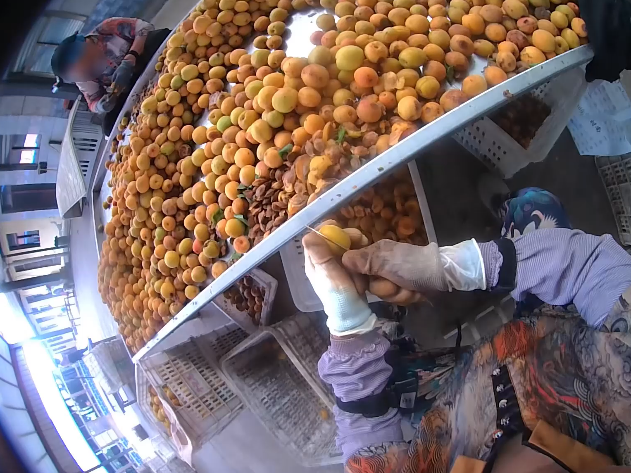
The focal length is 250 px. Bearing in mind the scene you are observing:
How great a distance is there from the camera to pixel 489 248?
23.2 centimetres

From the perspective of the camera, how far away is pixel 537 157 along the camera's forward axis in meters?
0.34

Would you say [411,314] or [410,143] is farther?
[411,314]

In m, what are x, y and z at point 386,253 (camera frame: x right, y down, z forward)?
(0.077, 0.019, 0.271)

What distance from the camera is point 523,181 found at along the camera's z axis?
22.06 inches

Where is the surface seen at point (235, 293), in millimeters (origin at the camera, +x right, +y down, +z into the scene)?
(-345, 237, 1031)

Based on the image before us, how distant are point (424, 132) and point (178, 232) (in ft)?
1.95

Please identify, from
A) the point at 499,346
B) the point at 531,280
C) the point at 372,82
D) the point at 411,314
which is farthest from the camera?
the point at 411,314

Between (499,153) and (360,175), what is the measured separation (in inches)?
16.99

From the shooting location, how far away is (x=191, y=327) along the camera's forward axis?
4.117ft

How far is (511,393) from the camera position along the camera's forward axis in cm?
17.7

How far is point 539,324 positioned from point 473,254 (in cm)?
19.3

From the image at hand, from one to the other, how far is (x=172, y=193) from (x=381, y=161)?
56.9 centimetres

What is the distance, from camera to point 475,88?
265 mm

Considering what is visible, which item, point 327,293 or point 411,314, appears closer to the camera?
point 327,293

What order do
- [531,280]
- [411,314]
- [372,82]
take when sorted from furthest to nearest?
1. [411,314]
2. [372,82]
3. [531,280]

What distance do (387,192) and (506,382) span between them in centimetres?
58.7

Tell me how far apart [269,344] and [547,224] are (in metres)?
1.06

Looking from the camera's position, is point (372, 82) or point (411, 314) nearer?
point (372, 82)

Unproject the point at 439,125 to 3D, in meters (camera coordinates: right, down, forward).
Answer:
(0.158, -0.148, 0.281)

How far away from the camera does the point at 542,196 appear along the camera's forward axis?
9.11 inches

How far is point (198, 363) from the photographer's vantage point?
79.0 cm

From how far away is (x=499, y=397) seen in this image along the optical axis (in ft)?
0.61
